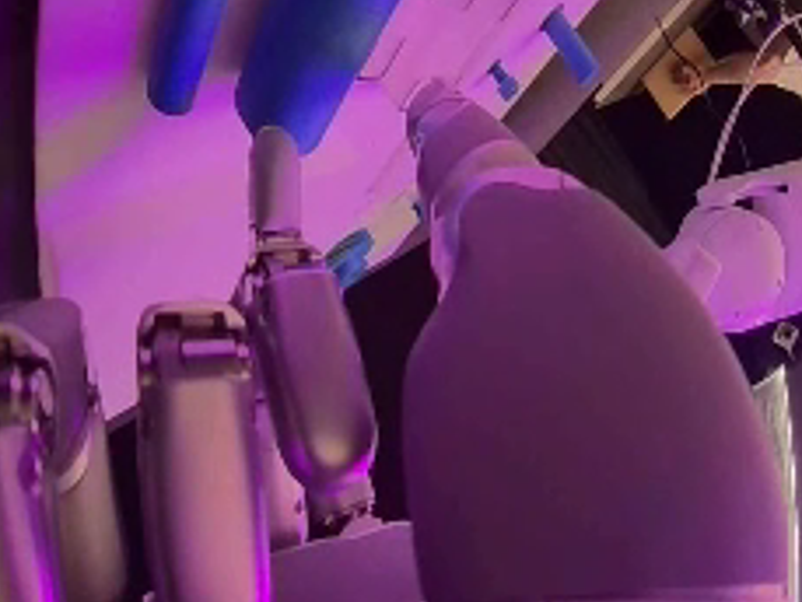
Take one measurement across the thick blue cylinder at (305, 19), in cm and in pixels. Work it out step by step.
True span ≈ 2.9 cm
Endpoints: (268, 3), (368, 46)
Apparent span = √((368 - 268)² + (46 - 3)²) = 109 px
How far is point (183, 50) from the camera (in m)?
0.106
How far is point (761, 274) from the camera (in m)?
0.308
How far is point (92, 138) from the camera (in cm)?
12.3
